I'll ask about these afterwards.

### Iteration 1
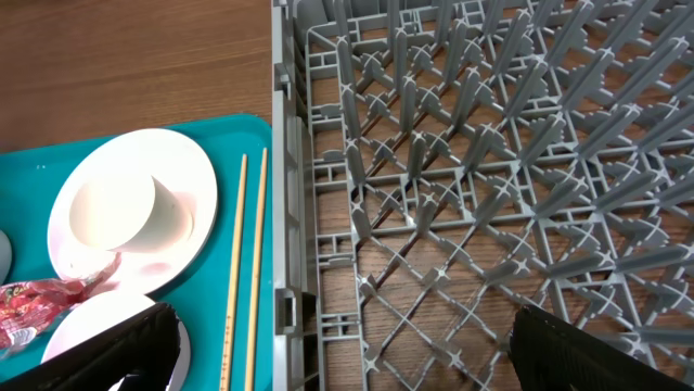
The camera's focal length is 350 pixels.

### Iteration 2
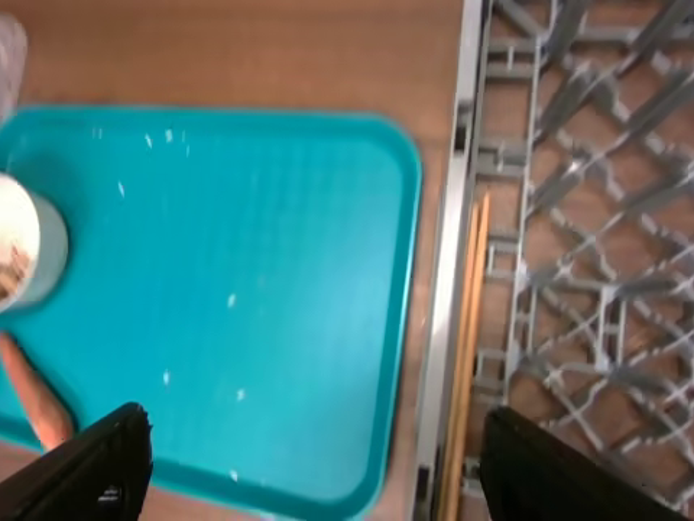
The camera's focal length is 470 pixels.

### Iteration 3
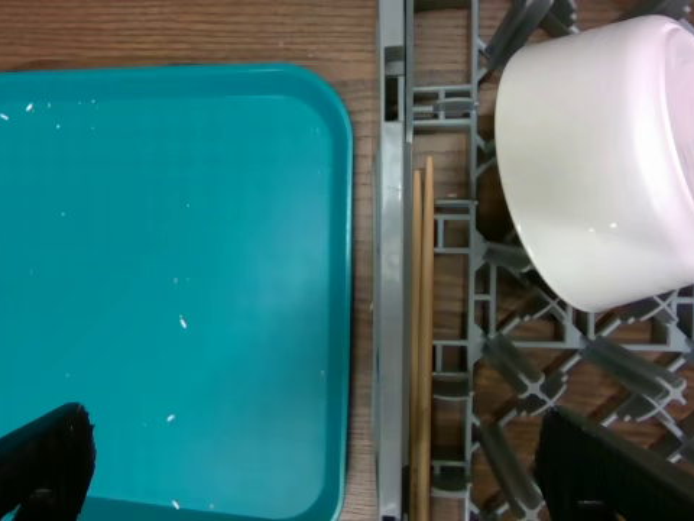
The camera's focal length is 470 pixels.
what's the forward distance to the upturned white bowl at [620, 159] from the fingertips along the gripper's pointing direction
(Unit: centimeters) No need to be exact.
approx. 8 cm

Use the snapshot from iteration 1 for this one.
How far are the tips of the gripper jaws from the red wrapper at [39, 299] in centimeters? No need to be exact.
approx. 38 cm

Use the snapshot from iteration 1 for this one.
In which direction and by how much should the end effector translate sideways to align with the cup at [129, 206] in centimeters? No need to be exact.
18 cm to the left

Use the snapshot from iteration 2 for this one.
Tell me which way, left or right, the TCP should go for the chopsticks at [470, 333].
right

